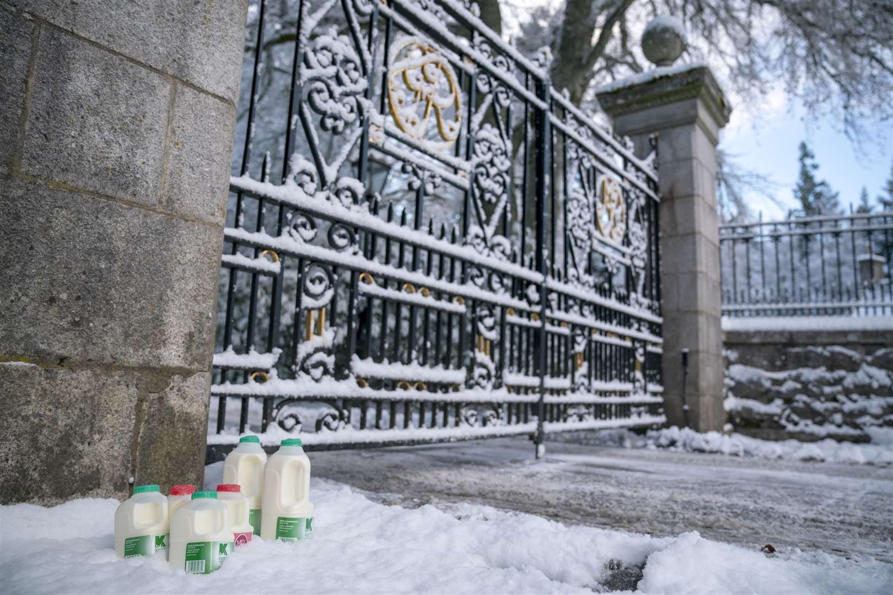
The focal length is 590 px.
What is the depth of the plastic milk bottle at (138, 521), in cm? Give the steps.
Opposite edges: (141, 485), (141, 556)
Actual size ≈ 17.0 cm
Apparent size = 556 - 485 = 71 px
Distance = focal length × actual size / apparent size = 590 × 17.0 / 71 = 141.3 cm
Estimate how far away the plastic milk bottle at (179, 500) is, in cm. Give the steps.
Opposite edges: (168, 511), (194, 486)
Actual size ≈ 9.1 cm
Apparent size = √((194 - 168)² + (511 - 486)²) = 36 px
Distance = focal length × actual size / apparent size = 590 × 9.1 / 36 = 149.1 cm
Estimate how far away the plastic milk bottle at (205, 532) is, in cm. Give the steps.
Opposite edges: (201, 490), (201, 574)
Actual size ≈ 19.3 cm
Apparent size = 574 - 490 = 84 px
Distance = focal length × actual size / apparent size = 590 × 19.3 / 84 = 135.6 cm
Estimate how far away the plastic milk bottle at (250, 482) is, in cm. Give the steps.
Opposite edges: (258, 436), (250, 524)
Actual size ≈ 24.9 cm
Apparent size = √((258 - 250)² + (524 - 436)²) = 88 px
Distance = focal length × actual size / apparent size = 590 × 24.9 / 88 = 166.9 cm
